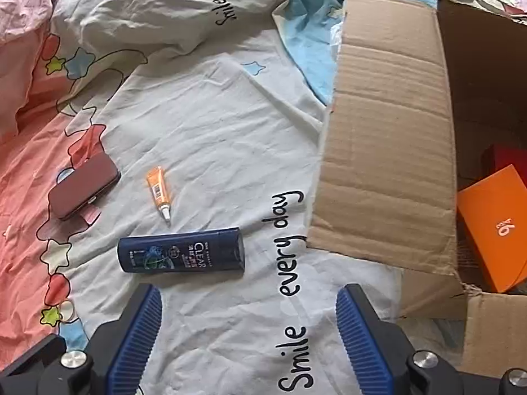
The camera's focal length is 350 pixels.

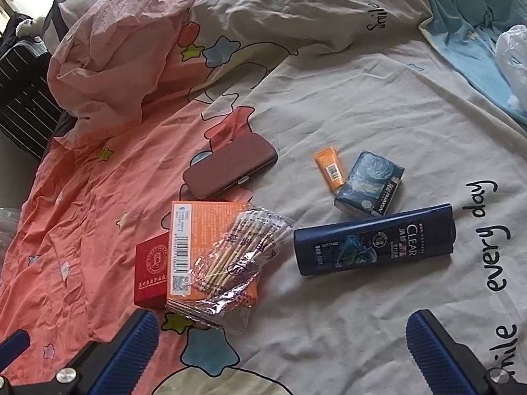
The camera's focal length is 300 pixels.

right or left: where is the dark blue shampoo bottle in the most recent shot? right
